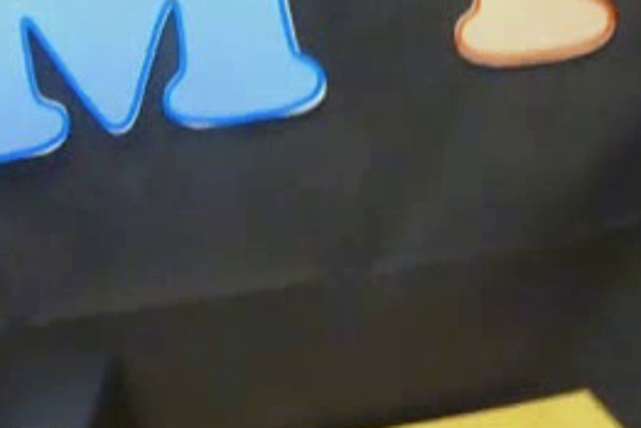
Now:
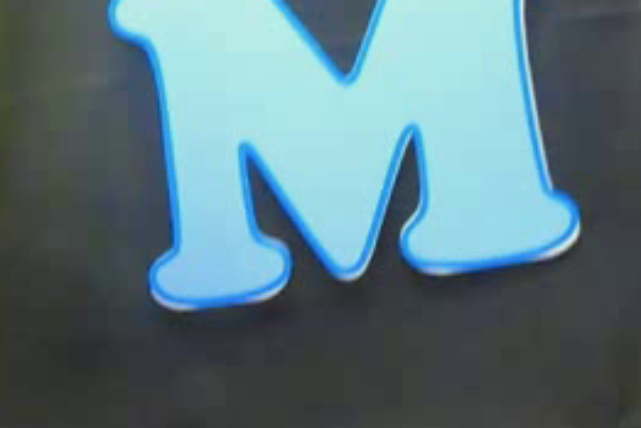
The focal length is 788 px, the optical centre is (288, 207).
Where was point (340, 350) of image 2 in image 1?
[115, 199]
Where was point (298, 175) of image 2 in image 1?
[72, 45]
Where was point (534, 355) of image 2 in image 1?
[281, 205]
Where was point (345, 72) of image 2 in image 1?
out of view
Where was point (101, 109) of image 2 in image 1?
out of view
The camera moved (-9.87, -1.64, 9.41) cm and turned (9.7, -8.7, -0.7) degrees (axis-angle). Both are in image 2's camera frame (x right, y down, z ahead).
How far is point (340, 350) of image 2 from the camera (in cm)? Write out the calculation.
In image 1: (115, 199)
Lens distortion: too large to triangulate
Estimated depth ≈ 61.8 cm
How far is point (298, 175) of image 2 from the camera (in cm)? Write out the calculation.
In image 1: (72, 45)
Lens distortion: too large to triangulate
Estimated depth ≈ 62.0 cm
